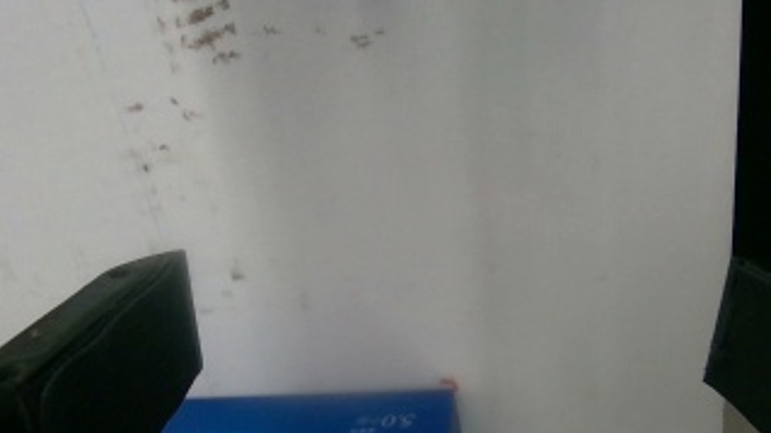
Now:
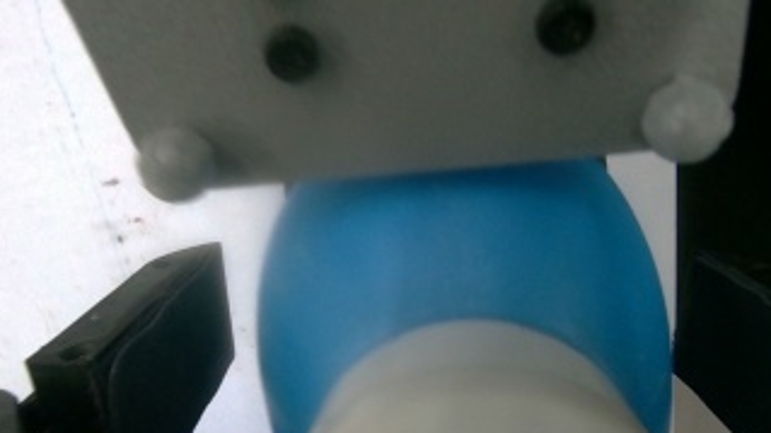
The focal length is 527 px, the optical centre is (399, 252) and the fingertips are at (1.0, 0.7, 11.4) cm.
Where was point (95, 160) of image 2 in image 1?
[118, 85]
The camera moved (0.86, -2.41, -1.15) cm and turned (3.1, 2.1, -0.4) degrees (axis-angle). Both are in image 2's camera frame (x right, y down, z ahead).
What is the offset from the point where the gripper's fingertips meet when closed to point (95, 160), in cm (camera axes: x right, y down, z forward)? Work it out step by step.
Same point in image 1: (118, 85)
Lens distortion: small
Corrected for the turn = (118, 85) rotated by (-3.1, -2.1, 0.4) degrees = (98, 111)
Disparity in y = 111 - 160 = -49 px
Pixels from centre = 111 - 252 = -141 px
Depth = (focal length · move down - pixels from centre · move ahead) / disparity = (527 · (-2.41) - (-141) · (-1.15)) / (-49) = (-1270.07 - 162.15) / (-49) = -1432.22 / (-49) = 29.2 cm
Right of the camera ≈ -17.0 cm
Down from the camera ≈ -5.1 cm
From the fingertips = (right, down, depth) - fingertips = (-17.0, -5.1, 29.2) - (1.0, 0.7, 11.4) = (-18.0, -5.8, 17.8) cm
Between the fingers? no
